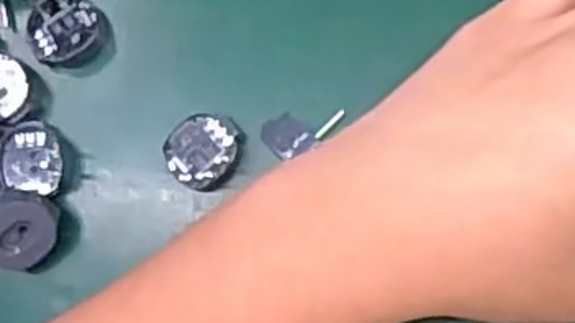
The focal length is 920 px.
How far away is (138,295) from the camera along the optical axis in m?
0.277

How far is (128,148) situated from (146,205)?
23mm

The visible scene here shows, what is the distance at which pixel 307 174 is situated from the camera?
27.1cm

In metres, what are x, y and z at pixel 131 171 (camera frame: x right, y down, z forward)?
(-0.059, 0.004, 0.349)

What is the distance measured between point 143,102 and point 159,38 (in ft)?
0.083

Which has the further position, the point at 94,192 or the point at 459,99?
the point at 94,192

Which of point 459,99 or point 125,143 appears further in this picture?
point 125,143

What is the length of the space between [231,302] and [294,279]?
1.9 centimetres

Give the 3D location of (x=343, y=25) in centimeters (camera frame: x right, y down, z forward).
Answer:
(2.1, -5.0, 34.6)

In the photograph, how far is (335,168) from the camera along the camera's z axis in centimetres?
26.8

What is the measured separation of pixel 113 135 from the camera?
0.351m

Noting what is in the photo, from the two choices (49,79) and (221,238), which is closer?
(221,238)

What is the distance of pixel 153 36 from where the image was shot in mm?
352

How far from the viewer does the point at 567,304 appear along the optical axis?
0.273m

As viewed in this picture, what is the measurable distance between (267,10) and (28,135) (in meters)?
0.101

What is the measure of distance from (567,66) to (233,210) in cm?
10.5

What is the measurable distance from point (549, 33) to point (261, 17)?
110mm

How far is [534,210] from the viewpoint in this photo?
0.843ft

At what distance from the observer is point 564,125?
255mm

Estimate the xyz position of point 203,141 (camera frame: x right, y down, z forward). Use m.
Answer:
(-0.031, -0.007, 0.336)

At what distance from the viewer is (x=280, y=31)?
344 mm
